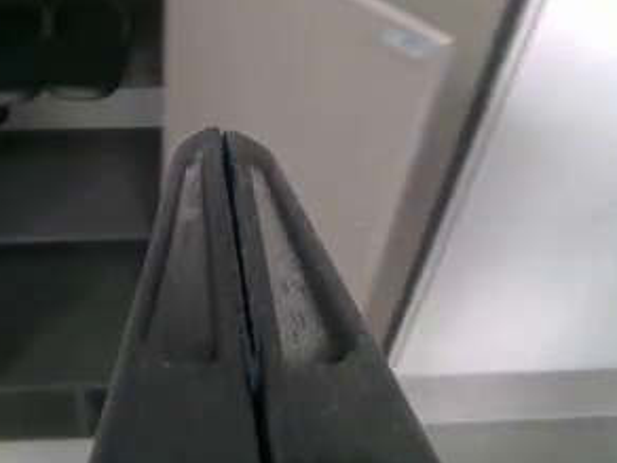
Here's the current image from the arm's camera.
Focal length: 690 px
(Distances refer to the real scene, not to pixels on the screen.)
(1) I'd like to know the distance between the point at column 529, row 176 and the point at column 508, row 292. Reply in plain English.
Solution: Straight-line distance, the point at column 529, row 176 to the point at column 508, row 292: 0.173 metres.
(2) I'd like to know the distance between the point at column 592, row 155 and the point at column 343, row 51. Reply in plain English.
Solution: Straight-line distance, the point at column 592, row 155 to the point at column 343, row 51: 0.372 metres.
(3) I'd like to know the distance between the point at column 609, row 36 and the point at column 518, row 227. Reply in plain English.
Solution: Straight-line distance, the point at column 609, row 36 to the point at column 518, row 227: 0.206 metres.
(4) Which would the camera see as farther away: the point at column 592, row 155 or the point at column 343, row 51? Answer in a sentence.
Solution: Comparing the point at column 592, row 155 with the point at column 343, row 51, the object at greater depth is the point at column 592, row 155.
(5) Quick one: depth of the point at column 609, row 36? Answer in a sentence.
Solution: In camera coordinates, the point at column 609, row 36 has a depth of 0.553 metres.
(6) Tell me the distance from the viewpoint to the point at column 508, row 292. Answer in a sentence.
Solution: Along the camera's viewing axis, the point at column 508, row 292 is 0.782 metres out.
